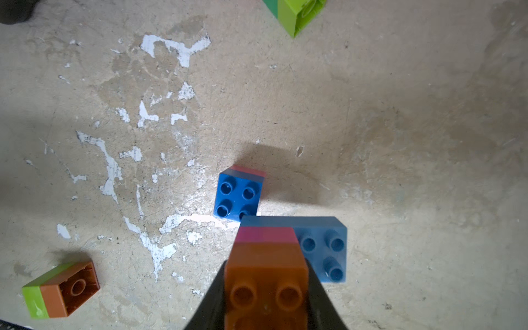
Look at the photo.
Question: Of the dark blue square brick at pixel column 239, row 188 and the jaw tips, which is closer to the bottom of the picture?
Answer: the jaw tips

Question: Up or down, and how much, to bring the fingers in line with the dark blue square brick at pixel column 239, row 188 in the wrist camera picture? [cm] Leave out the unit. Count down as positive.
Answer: -1.5

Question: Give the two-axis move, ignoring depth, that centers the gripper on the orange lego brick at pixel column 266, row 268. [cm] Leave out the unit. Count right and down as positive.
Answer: +0.1, -2.4

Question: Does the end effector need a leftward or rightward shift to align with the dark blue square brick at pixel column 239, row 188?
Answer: left

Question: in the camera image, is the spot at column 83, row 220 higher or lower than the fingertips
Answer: higher

